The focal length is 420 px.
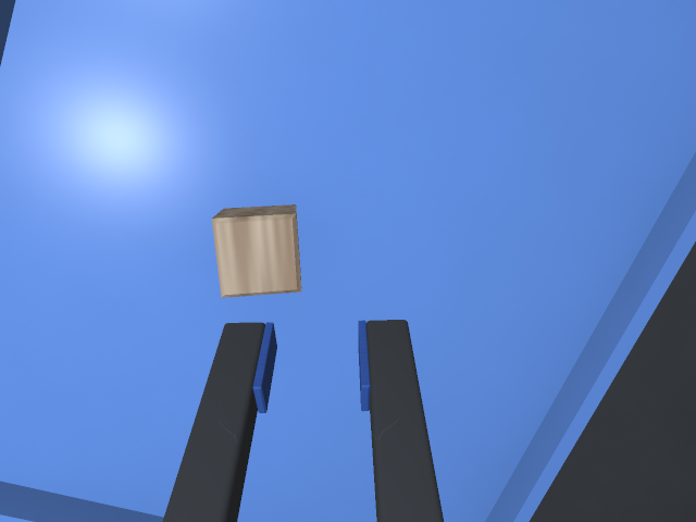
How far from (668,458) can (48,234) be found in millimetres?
302

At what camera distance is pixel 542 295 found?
18.2 centimetres

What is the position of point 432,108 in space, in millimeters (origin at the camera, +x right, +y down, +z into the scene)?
(31, -57, 156)

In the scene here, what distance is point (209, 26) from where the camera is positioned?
14.1 cm

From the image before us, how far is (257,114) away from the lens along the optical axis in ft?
0.491

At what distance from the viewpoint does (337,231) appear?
0.538 ft

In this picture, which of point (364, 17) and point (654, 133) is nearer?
point (364, 17)

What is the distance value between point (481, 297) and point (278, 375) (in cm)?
9.1

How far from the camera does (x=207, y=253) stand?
0.160 meters

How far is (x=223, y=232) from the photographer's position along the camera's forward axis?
0.435ft

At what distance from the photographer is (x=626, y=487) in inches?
8.67

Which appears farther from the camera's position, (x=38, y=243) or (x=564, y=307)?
(x=564, y=307)

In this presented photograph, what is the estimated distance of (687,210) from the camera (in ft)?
0.550

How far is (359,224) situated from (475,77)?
0.069 metres

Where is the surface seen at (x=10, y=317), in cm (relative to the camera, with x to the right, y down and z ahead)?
(-12.5, 2.1, 15.7)

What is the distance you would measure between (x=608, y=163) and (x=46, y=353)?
233 millimetres
